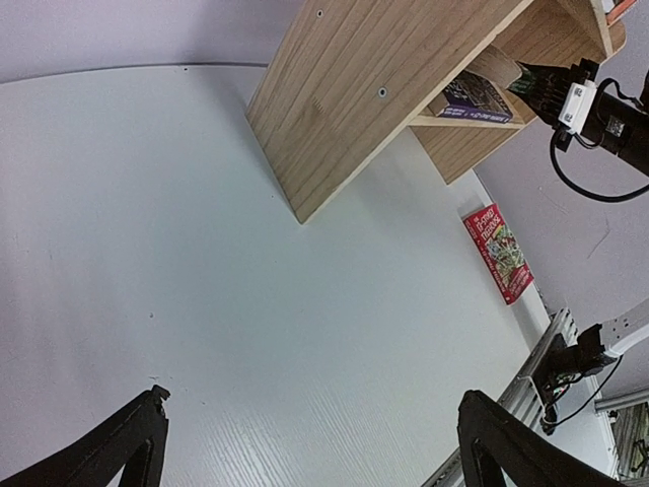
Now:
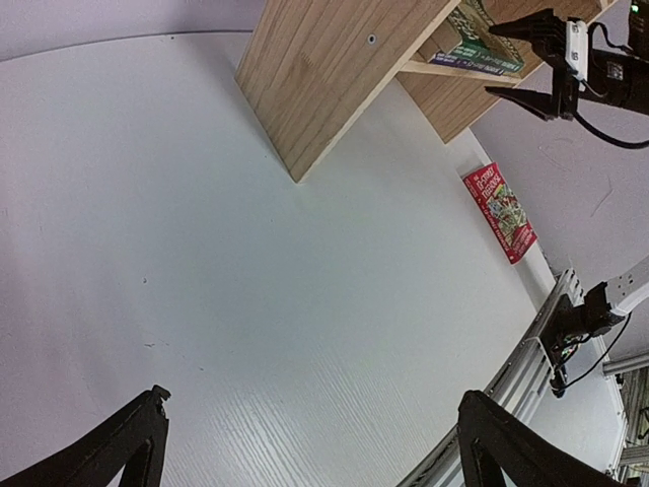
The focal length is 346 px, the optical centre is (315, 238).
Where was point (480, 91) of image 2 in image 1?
[485, 134]
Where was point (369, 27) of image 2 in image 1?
[381, 80]
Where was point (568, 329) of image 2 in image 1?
[560, 368]
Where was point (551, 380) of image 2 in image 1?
[541, 419]
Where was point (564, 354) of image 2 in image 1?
[555, 393]
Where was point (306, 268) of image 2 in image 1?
[307, 309]
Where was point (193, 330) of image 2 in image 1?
[196, 365]
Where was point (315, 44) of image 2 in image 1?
[327, 91]
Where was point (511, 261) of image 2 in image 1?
[507, 301]
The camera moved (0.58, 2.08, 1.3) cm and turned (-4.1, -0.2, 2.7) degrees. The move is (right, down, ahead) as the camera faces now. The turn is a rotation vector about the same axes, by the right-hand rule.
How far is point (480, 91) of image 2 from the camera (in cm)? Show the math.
Match in image 1: (485, 134)
Lens distortion: too large to triangulate
Depth by eye ≈ 55.7 cm
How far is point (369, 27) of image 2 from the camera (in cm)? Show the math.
Match in image 1: (381, 80)
Lens distortion: too large to triangulate
Depth by eye ≈ 27.2 cm
